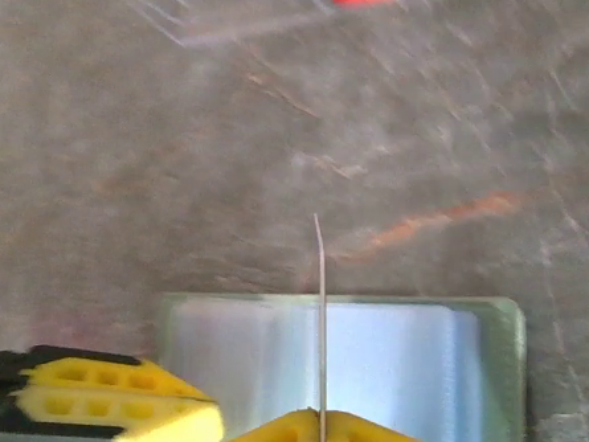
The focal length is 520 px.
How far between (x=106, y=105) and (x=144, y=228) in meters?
0.096

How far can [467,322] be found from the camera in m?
0.151

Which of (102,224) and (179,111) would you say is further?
(102,224)

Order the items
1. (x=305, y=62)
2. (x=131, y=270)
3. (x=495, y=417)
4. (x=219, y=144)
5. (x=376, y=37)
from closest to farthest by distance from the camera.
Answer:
(x=495, y=417) → (x=376, y=37) → (x=305, y=62) → (x=219, y=144) → (x=131, y=270)

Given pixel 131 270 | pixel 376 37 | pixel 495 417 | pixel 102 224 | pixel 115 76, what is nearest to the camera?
pixel 495 417

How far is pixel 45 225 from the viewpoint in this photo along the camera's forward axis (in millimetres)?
341

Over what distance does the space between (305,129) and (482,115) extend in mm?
74

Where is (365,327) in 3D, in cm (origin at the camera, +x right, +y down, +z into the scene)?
(2.4, 3.6, 17.1)

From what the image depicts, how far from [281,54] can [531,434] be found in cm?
17.7

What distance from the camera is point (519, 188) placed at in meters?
0.152

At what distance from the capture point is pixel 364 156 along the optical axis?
191mm

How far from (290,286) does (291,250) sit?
14 millimetres

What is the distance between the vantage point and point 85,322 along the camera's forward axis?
0.290 m

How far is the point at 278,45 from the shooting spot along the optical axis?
23.3cm

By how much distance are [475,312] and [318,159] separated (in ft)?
0.285

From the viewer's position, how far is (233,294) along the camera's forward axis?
0.220 meters

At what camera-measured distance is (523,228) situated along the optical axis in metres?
0.148

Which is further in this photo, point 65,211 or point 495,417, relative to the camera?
point 65,211

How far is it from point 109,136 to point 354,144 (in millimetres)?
176

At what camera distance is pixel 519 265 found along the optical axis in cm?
14.7

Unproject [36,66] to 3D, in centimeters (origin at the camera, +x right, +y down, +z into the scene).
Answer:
(-19.1, -11.4, 39.9)

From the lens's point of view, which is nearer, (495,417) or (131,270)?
(495,417)

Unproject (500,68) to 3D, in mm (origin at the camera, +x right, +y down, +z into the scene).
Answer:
(66, -49, 163)
